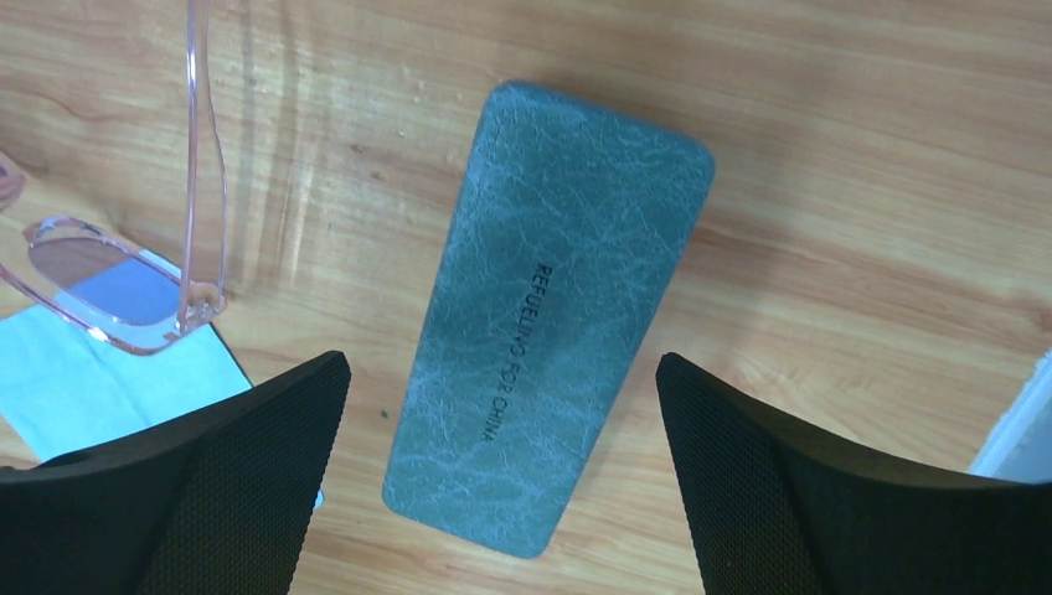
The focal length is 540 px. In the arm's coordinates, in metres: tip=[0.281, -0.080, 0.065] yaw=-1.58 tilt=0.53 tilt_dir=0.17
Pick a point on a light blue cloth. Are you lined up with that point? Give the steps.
Light blue cloth: at (86, 393)
Spot straight below the gripper: (508, 337)
Gap right in the image: about -0.203 m
Gap up in the image: about -0.056 m
Image right, in the arm's axes = (cos(yaw), sin(yaw)) = (cos(-1.58), sin(-1.58)) = (-0.009, -1.000)
Image up, in the arm's axes = (-sin(yaw), cos(yaw)) = (1.000, -0.009)
Move = gap right * image right + gap up * image up = -0.203 * (-0.009, -1.000) + (-0.056) * (1.000, -0.009) = (-0.054, 0.204) m
Goal = tip + move = (0.281, -0.080) + (-0.054, 0.204) = (0.227, 0.124) m
Distance to move = sqrt((-0.054)^2 + 0.204^2) = 0.211 m
Lined up (within 0.02 m)? 0.211 >= 0.02, so no
